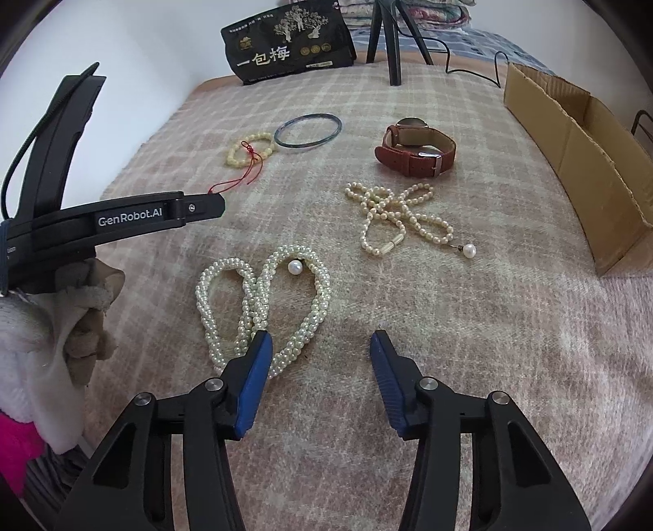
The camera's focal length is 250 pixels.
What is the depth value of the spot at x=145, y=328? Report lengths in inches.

6 inches.

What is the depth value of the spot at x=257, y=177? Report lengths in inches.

8 inches.

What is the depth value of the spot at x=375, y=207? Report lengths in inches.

6 inches.

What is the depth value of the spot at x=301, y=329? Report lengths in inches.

5 inches.

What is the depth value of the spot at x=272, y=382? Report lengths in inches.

5 inches.

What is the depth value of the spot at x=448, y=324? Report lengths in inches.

5 inches.

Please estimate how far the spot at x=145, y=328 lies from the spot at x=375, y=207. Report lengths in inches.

8 inches.

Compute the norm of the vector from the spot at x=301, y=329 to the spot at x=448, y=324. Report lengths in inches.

3 inches.

